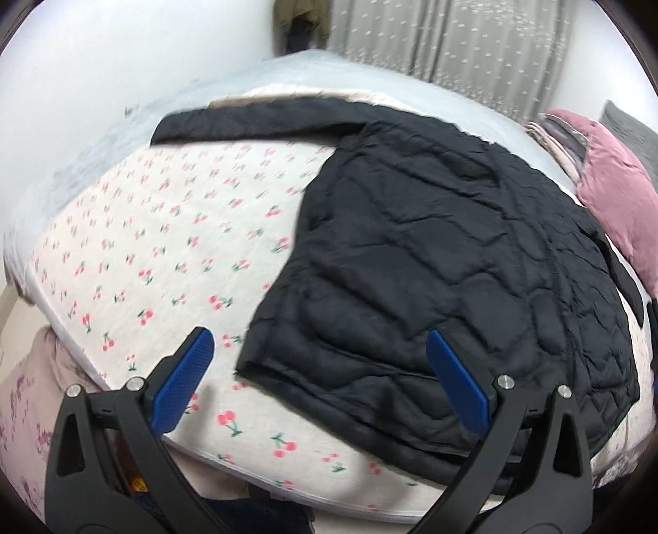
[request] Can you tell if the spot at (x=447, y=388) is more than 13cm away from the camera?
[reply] no
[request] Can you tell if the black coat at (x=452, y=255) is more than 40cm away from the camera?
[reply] no
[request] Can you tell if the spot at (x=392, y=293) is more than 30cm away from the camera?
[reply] no
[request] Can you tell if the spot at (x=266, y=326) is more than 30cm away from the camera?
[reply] no
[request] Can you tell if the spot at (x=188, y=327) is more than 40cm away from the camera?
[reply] no
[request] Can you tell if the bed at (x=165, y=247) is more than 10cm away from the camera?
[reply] yes
